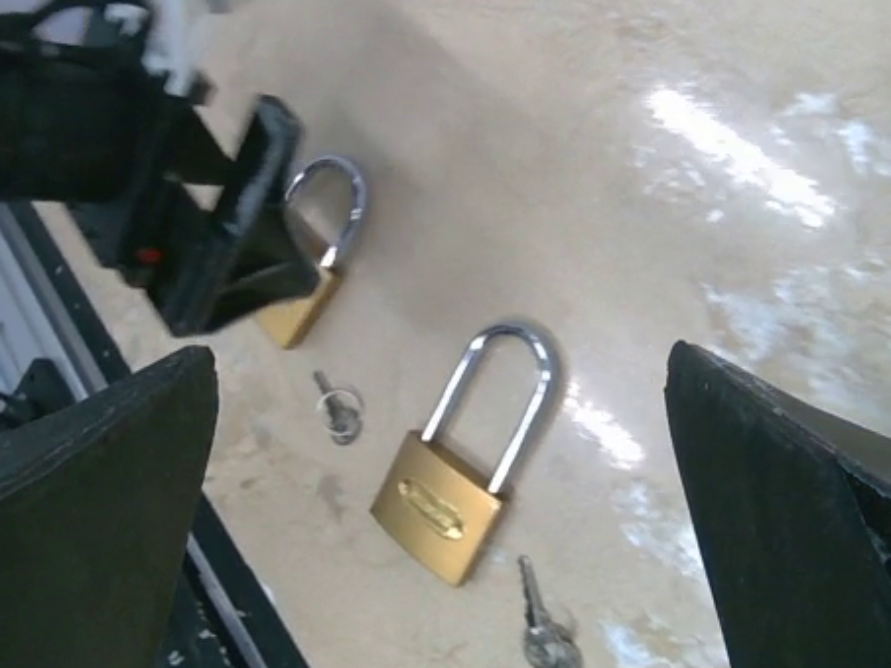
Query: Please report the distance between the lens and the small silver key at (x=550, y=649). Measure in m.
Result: 0.318
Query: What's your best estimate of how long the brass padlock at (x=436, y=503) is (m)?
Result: 0.115
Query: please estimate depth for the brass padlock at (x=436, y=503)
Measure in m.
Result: 0.342
